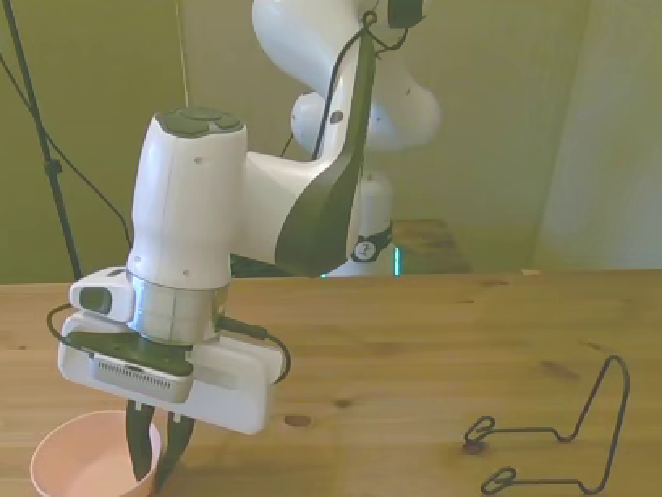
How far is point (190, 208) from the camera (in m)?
0.479
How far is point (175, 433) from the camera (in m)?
0.582
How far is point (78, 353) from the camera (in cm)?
57.6
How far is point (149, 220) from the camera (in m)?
0.490
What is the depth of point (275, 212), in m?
0.543
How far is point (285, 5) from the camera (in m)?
0.614
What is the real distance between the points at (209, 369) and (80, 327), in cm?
12.3
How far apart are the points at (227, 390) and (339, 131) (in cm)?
25.2
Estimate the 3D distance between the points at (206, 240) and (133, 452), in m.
0.229
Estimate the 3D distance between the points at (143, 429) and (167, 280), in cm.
16.4
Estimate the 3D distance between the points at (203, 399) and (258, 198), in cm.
17.9
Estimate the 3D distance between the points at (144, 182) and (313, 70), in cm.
24.5
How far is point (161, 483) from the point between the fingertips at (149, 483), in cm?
2.3
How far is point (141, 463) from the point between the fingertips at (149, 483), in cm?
2.5
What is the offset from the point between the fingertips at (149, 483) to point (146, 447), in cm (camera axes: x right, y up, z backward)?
-0.1, 3.7, 1.1
